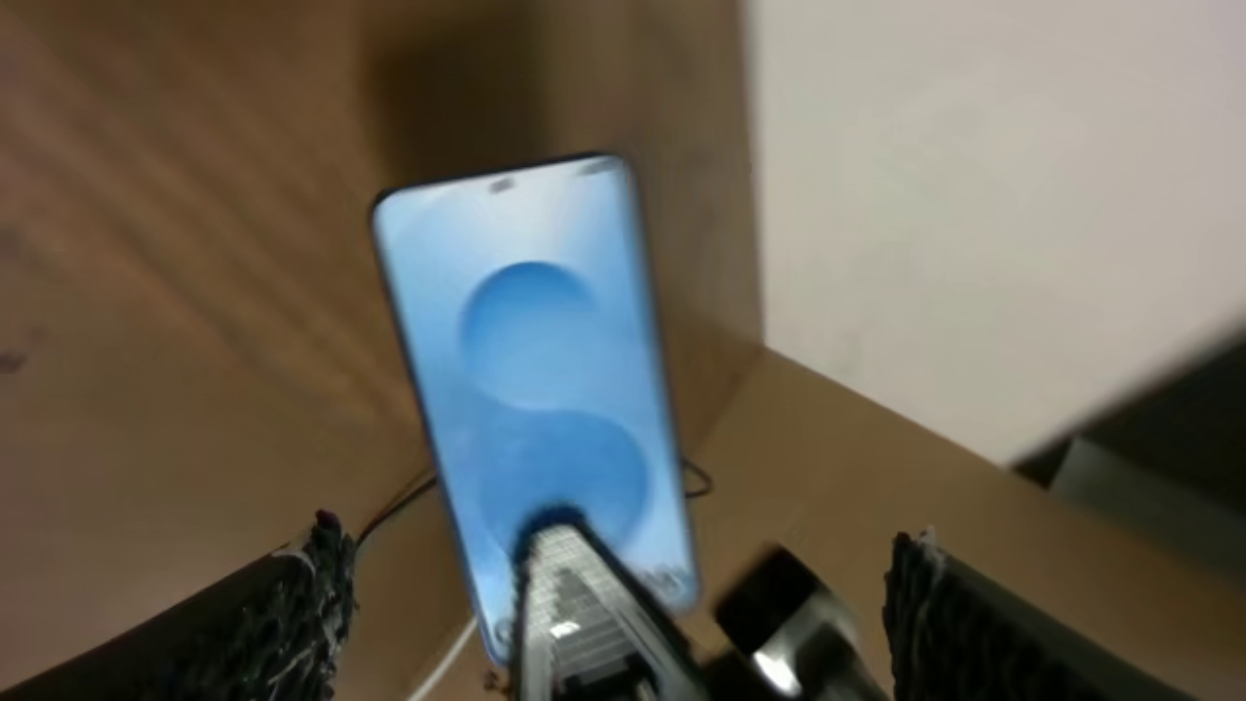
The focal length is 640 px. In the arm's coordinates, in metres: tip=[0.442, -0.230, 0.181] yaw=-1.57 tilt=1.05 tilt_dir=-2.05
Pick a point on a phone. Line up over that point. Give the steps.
Phone: pixel (509, 246)
Going straight down, the gripper lands at: (22, 181)
Error right in the image ≈ 0.069 m
Error up in the image ≈ -0.025 m
Image right, in the arm's axes = (cos(yaw), sin(yaw)) = (cos(-1.57), sin(-1.57)) = (0.001, -1.000)
Image up, in the arm's axes = (-sin(yaw), cos(yaw)) = (1.000, 0.001)
Move = error right × image right + error up × image up = 0.069 × (0.001, -1.000) + (-0.025) × (1.000, 0.001) = (-0.025, -0.069) m
New position = tip + move = (0.442, -0.230) + (-0.025, -0.069) = (0.417, -0.299) m
Length of the move = √((-0.025)² + (-0.069)²) = 0.073 m
Lined up already (within 0.02 m)? 0.073 ≥ 0.02, so no
